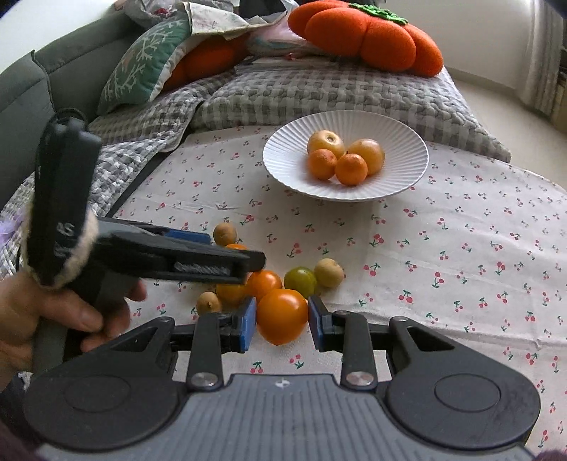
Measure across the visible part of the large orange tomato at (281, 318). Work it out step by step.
Actual span: about 3.0 cm
Opposite edges: (281, 288), (281, 344)
Span in pixels = 344 - 288 = 56 px
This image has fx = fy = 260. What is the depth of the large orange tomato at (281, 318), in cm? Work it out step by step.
Depth = focal length * actual span / span in pixels = 260 * 3.0 / 56 = 13.9 cm
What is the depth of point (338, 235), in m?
0.280
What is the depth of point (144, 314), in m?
0.256
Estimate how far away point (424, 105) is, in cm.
35.0
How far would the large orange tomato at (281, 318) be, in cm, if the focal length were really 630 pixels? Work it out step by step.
Depth = focal length * actual span / span in pixels = 630 * 3.0 / 56 = 33.8 cm
